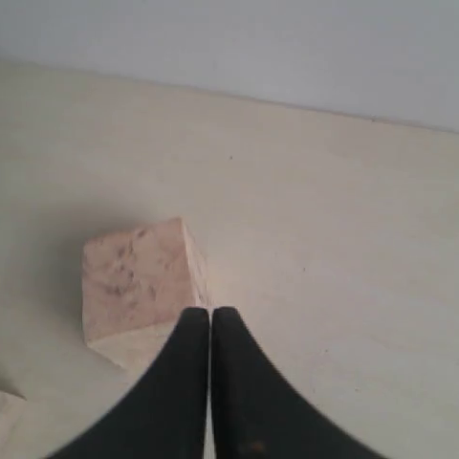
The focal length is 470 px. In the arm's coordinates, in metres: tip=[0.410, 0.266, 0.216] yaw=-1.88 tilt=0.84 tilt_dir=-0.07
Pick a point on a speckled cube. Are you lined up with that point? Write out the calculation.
Speckled cube: at (138, 277)
Spot straight below the gripper: (288, 406)
Offset right in the image: about -0.086 m
Offset up in the image: about 0.072 m
Image right, in the arm's axes = (cos(yaw), sin(yaw)) = (cos(-1.88), sin(-1.88)) = (-0.304, -0.953)
Image up, in the arm's axes = (-sin(yaw), cos(yaw)) = (0.953, -0.304)
Move = offset right * image right + offset up * image up = -0.086 * (-0.304, -0.953) + 0.072 * (0.953, -0.304) = (0.095, 0.060) m
Goal = tip + move = (0.410, 0.266) + (0.095, 0.060) = (0.505, 0.326) m
Distance to move = sqrt(0.095^2 + 0.060^2) = 0.112 m
Lined up (within 0.02 m)? 0.112 >= 0.02, so no
